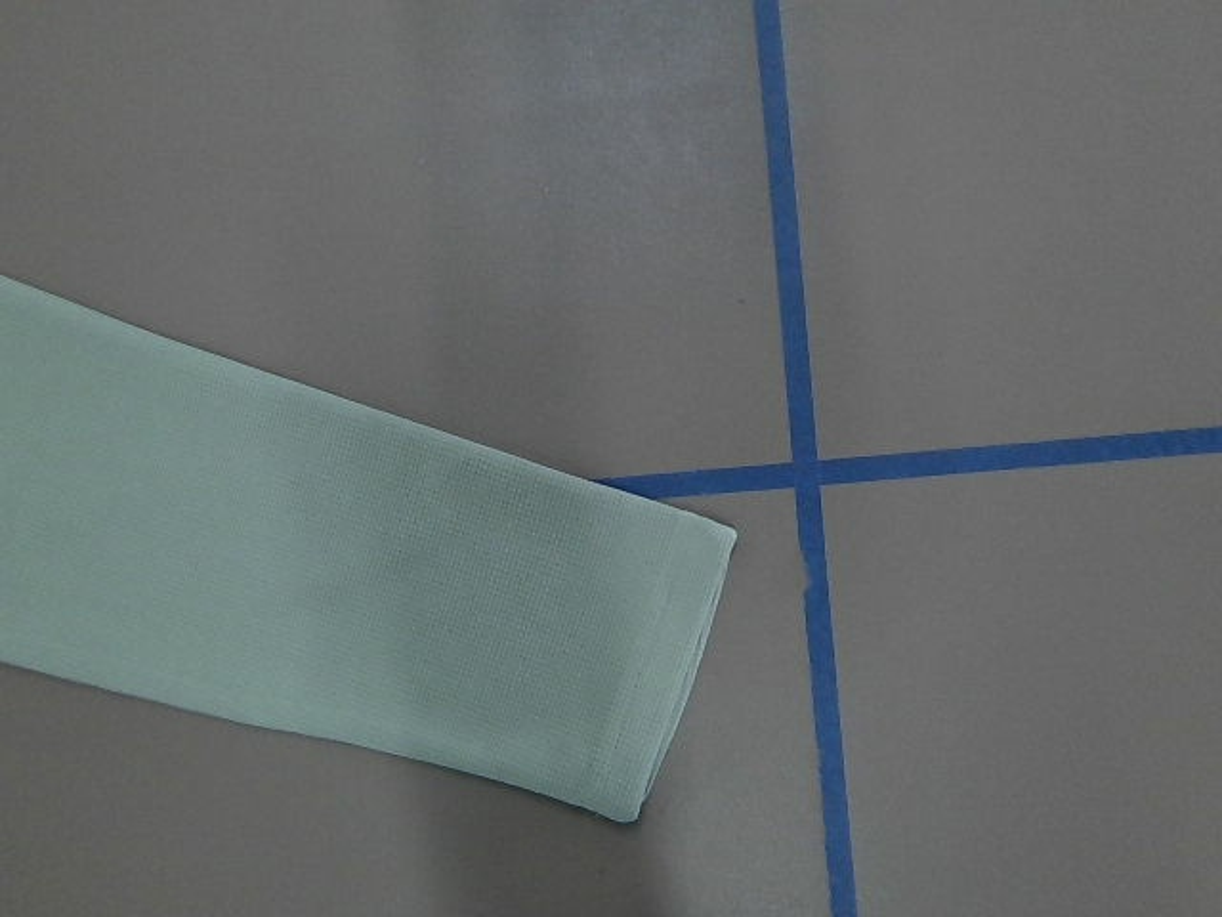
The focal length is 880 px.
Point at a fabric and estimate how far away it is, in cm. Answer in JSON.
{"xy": [235, 543], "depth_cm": 36.8}
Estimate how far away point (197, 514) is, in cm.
37.0
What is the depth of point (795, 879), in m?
0.348
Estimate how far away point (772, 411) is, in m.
0.355
